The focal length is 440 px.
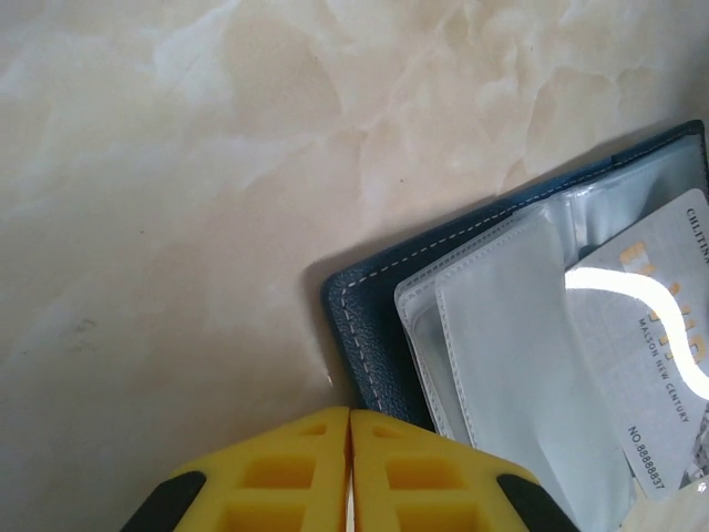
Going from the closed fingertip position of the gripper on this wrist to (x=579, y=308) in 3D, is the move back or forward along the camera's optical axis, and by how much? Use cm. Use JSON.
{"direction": "forward", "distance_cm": 2.5}

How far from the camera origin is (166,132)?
0.076 meters

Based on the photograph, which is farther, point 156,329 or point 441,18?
point 441,18

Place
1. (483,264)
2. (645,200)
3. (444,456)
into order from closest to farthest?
(444,456) < (483,264) < (645,200)

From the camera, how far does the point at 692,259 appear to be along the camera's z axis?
0.440ft

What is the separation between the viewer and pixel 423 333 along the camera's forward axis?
3.53 inches

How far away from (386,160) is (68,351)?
71 millimetres

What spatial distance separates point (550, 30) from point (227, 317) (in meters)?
0.117

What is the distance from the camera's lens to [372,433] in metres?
0.077

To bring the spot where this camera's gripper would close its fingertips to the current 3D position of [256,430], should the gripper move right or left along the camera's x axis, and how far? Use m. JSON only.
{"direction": "left", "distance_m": 0.019}

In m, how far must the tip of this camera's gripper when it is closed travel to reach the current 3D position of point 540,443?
0.050

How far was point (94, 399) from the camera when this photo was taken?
7.2 cm

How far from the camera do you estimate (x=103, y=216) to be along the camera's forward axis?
72mm

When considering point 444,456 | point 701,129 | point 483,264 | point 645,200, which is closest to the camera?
point 444,456

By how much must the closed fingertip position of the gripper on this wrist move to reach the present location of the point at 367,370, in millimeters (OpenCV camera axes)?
(3, -14, -6)

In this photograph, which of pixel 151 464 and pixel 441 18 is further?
pixel 441 18

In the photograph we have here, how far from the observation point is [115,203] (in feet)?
0.238

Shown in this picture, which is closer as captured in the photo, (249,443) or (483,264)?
(249,443)

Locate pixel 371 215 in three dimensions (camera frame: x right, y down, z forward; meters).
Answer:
(0.005, -0.012, 0.096)

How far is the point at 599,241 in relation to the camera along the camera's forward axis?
12.2 cm

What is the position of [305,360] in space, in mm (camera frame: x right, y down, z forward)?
(-9, 19, 90)

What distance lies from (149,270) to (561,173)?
0.367 feet

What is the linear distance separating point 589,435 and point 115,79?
140mm

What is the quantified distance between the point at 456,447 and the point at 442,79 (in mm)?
81

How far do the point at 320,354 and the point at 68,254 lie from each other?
4.9cm

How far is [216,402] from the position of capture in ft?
0.268

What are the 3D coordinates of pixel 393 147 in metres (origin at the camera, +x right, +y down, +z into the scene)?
(0.010, -0.027, 0.098)
